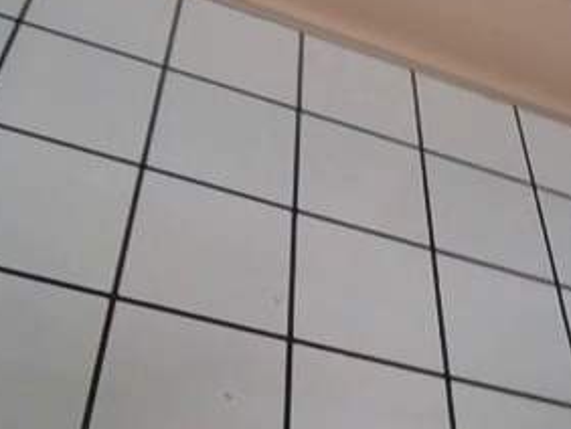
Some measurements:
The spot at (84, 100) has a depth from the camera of 51.2 centimeters.
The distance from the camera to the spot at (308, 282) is 47.9 centimeters.
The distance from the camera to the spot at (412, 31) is 69.2 centimeters.
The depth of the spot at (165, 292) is 43.8 centimeters.
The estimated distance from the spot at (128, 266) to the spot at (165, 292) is 2.5 centimeters.
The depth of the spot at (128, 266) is 44.0 centimeters.
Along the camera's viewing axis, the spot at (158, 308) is 42.9 centimeters out.
